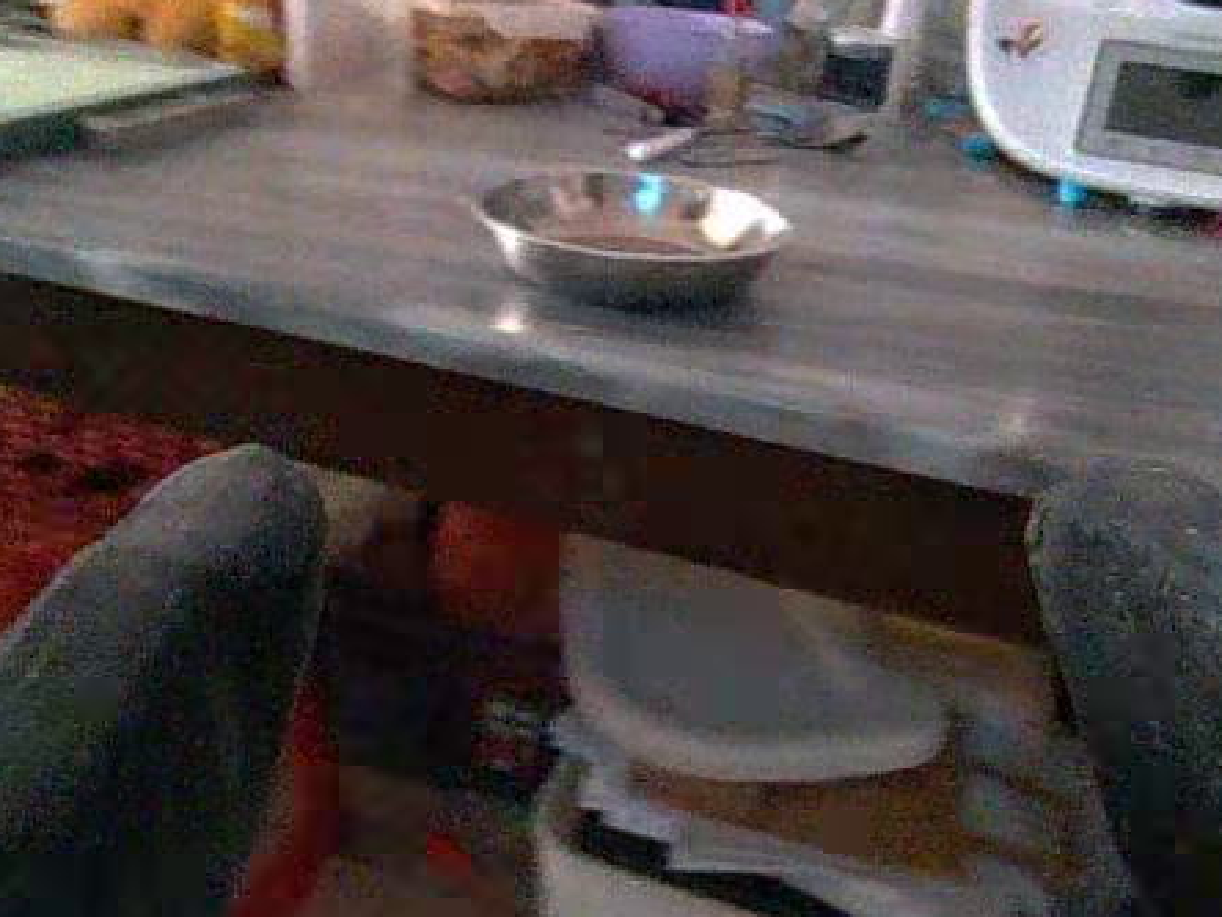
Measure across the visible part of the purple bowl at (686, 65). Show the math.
Real span ≈ 6.9 cm
Edges: (683, 106), (691, 13)
Span in pixels = √((691 − 683)² + (106 − 13)²) = 93 px
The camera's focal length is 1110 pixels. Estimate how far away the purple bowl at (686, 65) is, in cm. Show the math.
Distance = focal length × real span / span in pixels = 1110 × 6.9 / 93 = 82.4 cm
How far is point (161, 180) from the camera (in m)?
0.550
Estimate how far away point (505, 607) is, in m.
1.035
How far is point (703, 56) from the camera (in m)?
0.803
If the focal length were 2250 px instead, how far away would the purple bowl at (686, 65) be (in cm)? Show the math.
Distance = focal length × real span / span in pixels = 2250 × 6.9 / 93 = 166.9 cm
